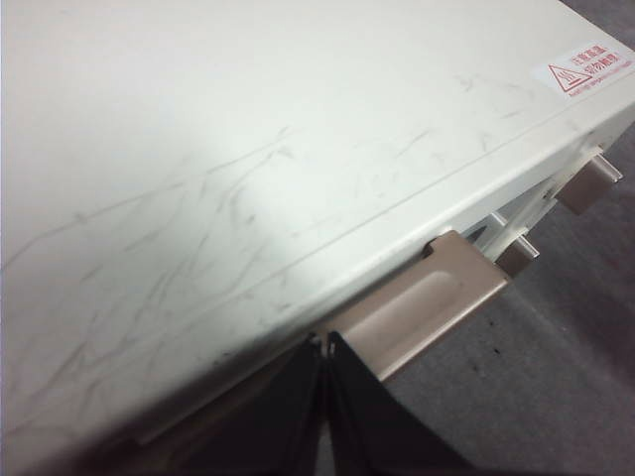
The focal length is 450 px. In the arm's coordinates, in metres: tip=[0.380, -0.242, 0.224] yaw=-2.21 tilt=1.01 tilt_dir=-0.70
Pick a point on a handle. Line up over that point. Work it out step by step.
Handle: at (427, 308)
Where the gripper would land: (324, 329)
Gap right in the image ≈ 0.034 m
Gap up in the image ≈ 0.010 m
Image right, in the arm's axes = (cos(yaw), sin(yaw)) = (cos(-2.21), sin(-2.21)) = (-0.597, -0.803)
Image up, in the arm's axes = (-sin(yaw), cos(yaw)) = (0.803, -0.597)
Move = gap right × image right + gap up × image up = 0.034 × (-0.597, -0.803) + 0.010 × (0.803, -0.597) = (-0.012, -0.033) m
Goal = tip + move = (0.380, -0.242) + (-0.012, -0.033) = (0.368, -0.275) m
Distance to move = √((-0.012)² + (-0.033)²) = 0.035 m
Lined up to begin with (within 0.02 m)? 0.035 ≥ 0.02, so no
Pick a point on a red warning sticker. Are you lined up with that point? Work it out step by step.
Red warning sticker: at (585, 69)
Where the gripper would land: (324, 329)
Gap right in the image ≈ 0.119 m
Gap up in the image ≈ 0.125 m
Image right, in the arm's axes = (cos(yaw), sin(yaw)) = (cos(-2.21), sin(-2.21)) = (-0.597, -0.803)
Image up, in the arm's axes = (-sin(yaw), cos(yaw)) = (0.803, -0.597)
Move = gap right × image right + gap up × image up = 0.119 × (-0.597, -0.803) + 0.125 × (0.803, -0.597) = (0.029, -0.170) m
Goal = tip + move = (0.380, -0.242) + (0.029, -0.170) = (0.409, -0.412) m
Distance to move = √(0.029² + (-0.170)²) = 0.172 m
Lined up (within 0.02 m)? 0.172 ≥ 0.02, so no
